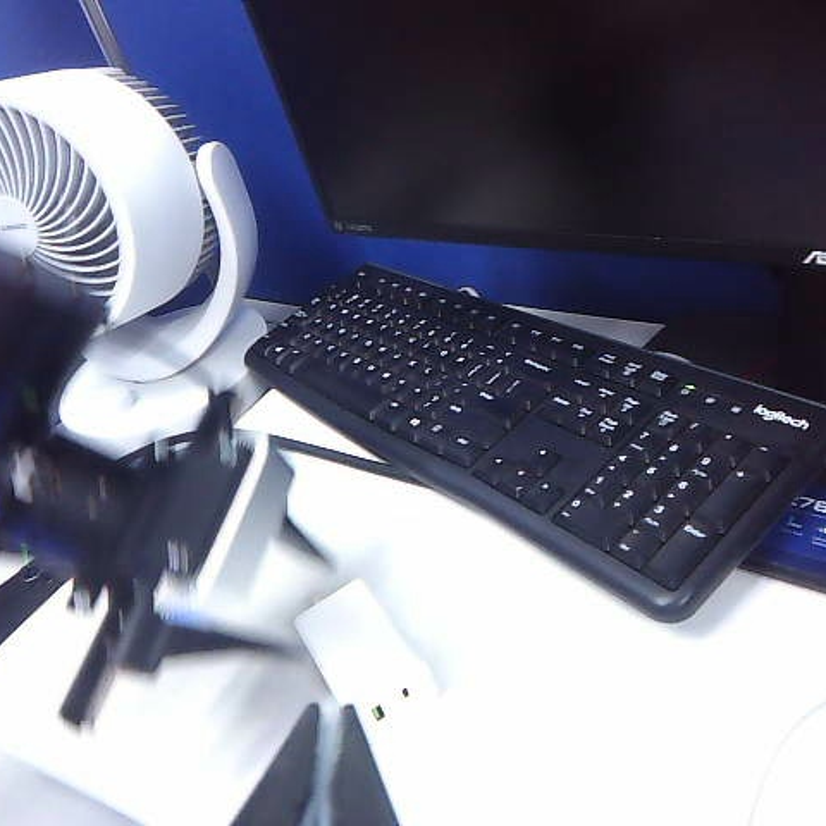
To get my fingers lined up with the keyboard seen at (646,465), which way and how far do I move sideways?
right 13.7 cm
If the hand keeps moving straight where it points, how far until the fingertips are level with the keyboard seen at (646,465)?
29.3 cm
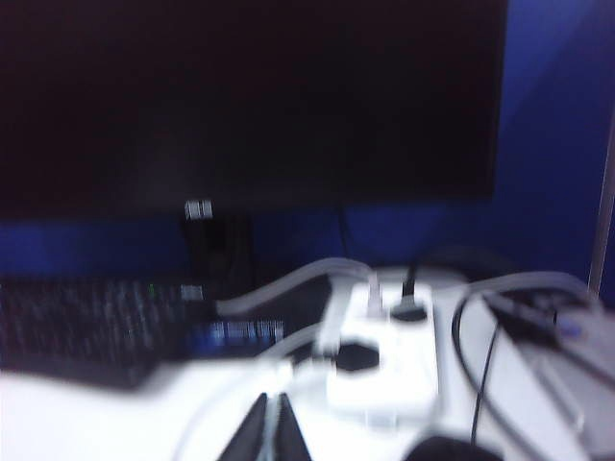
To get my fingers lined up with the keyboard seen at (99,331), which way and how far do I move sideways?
left 21.8 cm
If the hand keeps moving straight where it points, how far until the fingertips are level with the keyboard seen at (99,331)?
26.6 cm
